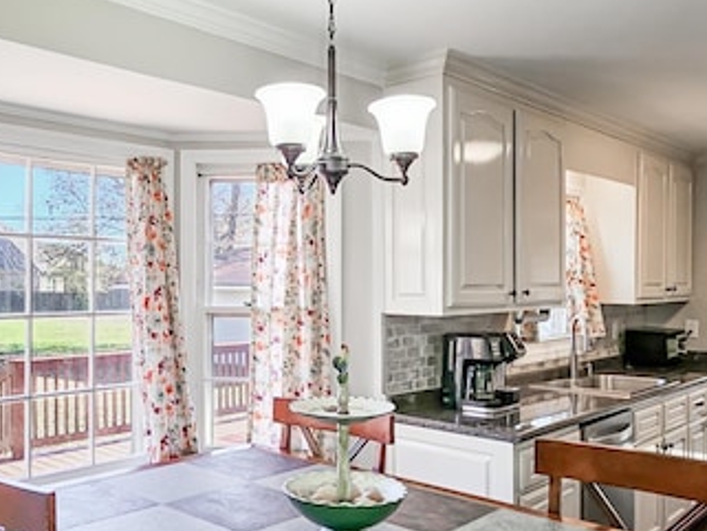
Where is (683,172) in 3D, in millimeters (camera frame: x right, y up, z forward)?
(2227, 629, 5249)

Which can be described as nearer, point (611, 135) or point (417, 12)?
point (417, 12)

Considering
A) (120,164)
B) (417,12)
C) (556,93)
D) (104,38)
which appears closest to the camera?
(104,38)

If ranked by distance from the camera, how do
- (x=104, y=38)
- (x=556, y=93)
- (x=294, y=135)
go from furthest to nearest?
(x=556, y=93), (x=104, y=38), (x=294, y=135)

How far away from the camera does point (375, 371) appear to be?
3.24m

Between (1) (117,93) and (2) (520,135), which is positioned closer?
(1) (117,93)

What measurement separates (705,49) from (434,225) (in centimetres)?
126

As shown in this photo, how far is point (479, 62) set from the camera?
122 inches

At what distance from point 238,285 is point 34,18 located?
62.2 inches

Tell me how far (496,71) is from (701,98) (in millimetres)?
1273

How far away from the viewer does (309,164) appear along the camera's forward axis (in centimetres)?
194

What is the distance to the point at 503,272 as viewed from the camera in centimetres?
336

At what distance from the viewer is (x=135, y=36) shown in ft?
7.22

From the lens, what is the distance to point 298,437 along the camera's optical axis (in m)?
3.28

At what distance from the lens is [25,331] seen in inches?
109

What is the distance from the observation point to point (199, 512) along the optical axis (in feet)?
5.90

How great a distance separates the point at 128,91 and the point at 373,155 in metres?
1.18

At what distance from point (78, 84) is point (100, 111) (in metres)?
0.40

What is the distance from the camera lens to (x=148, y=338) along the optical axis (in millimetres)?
2985

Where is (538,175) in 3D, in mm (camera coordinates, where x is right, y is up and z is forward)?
(868, 430, 3589)

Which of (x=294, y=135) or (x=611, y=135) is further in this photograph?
(x=611, y=135)

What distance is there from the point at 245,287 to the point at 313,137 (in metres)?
1.57

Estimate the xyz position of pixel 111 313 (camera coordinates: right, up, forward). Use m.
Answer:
(-1.06, -0.21, 3.04)
